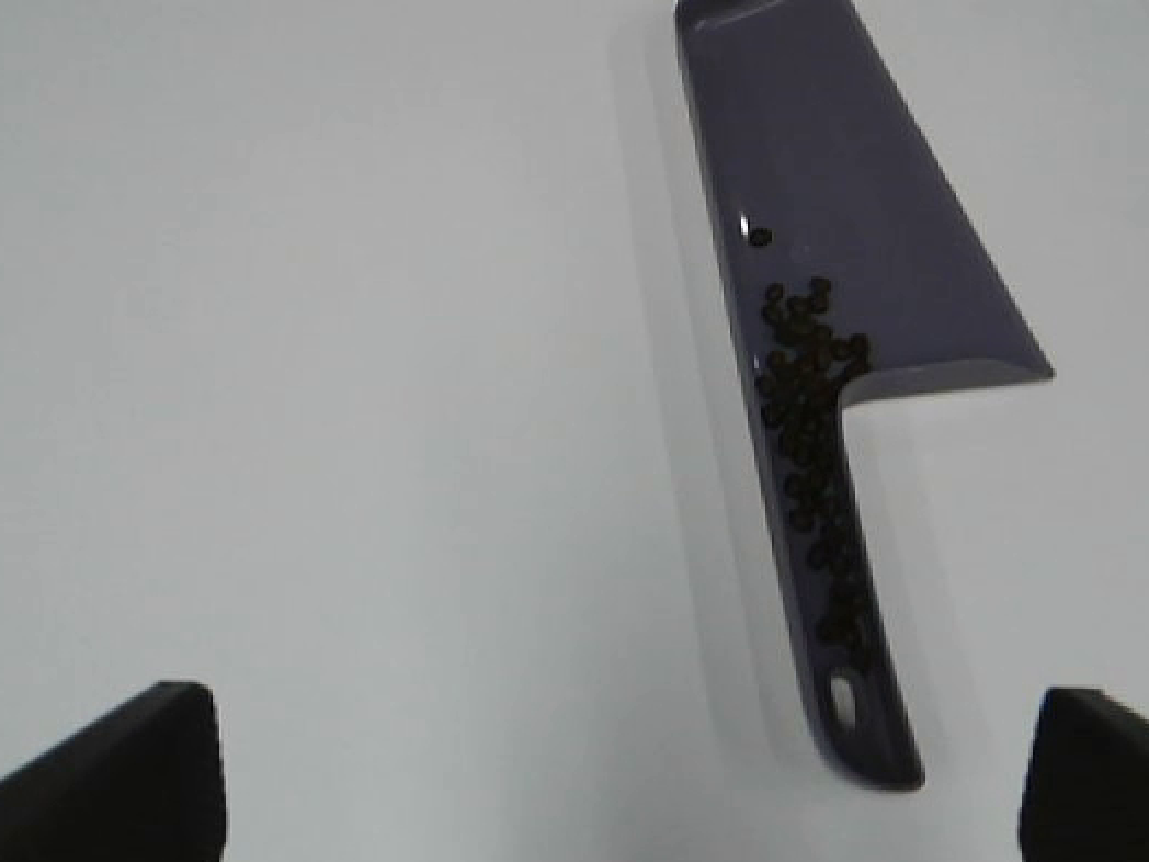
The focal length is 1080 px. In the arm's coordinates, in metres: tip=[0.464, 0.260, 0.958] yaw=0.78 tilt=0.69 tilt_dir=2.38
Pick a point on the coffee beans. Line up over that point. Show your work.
Coffee beans: pixel (812, 426)
Spot straight below the gripper: (627, 819)
Error right in the picture ≈ 0.065 m
Error up in the picture ≈ 0.137 m
Picture right, in the arm's axes = (cos(yaw), sin(yaw)) = (cos(0.78), sin(0.78)) = (0.711, 0.703)
Picture up, in the arm's axes = (-sin(yaw), cos(yaw)) = (-0.703, 0.711)
Move = error right × picture right + error up × picture up = 0.065 × (0.711, 0.703) + 0.137 × (-0.703, 0.711) = (-0.050, 0.143) m
Target = tip + move = (0.464, 0.260) + (-0.050, 0.143) = (0.414, 0.403) m
Length of the move = √((-0.050)² + 0.143²) = 0.151 m
Already lined up (within 0.02 m)? 0.151 ≥ 0.02, so no
